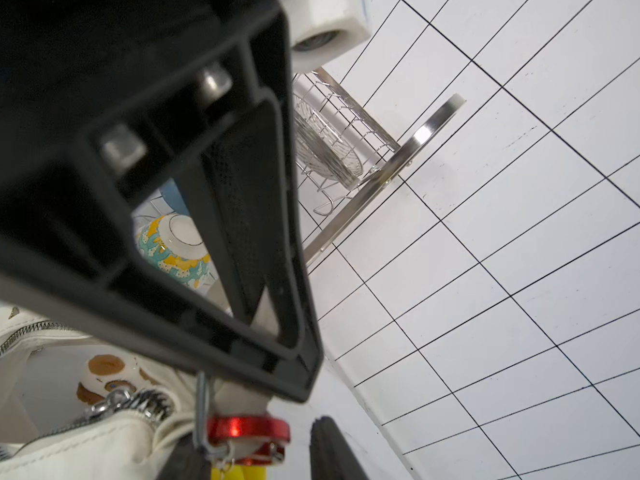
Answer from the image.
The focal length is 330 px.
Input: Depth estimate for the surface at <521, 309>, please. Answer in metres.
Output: 0.513
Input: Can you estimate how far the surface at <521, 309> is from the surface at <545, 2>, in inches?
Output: 14.2
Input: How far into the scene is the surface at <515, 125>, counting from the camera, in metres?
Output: 0.481
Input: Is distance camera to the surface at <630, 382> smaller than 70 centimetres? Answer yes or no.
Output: yes
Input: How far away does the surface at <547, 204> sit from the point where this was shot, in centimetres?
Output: 48.3
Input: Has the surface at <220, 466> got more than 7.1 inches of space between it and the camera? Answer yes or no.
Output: no
